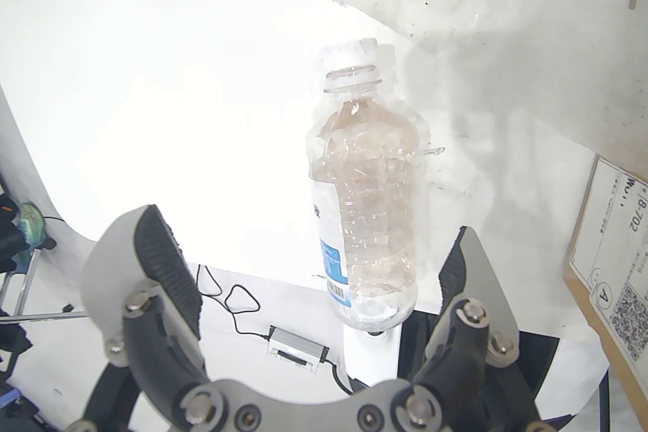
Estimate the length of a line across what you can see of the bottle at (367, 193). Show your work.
Physical span ≈ 19.0 cm
Endpoints: (352, 41), (382, 330)
Apparent span = √((382 − 352)² + (330 − 41)²) = 291 px
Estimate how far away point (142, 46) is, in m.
0.22
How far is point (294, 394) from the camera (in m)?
1.52
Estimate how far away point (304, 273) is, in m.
0.28
